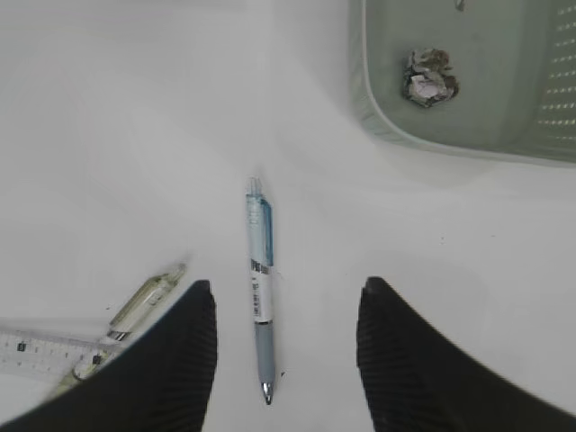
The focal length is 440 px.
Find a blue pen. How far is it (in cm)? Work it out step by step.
Position in the image: (259, 283)
Edges: (257, 179), (267, 404)
Size in the image = √((267 − 257)² + (404 − 179)²) = 225 px
Physical size ≈ 14.8 cm
Distance = focal length × physical size / size in the image = 440 × 14.8 / 225 = 28.9 cm
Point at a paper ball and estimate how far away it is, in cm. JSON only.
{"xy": [429, 77], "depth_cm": 27.0}
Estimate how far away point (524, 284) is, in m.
0.303
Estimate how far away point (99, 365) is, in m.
0.288
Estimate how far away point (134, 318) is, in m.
0.288
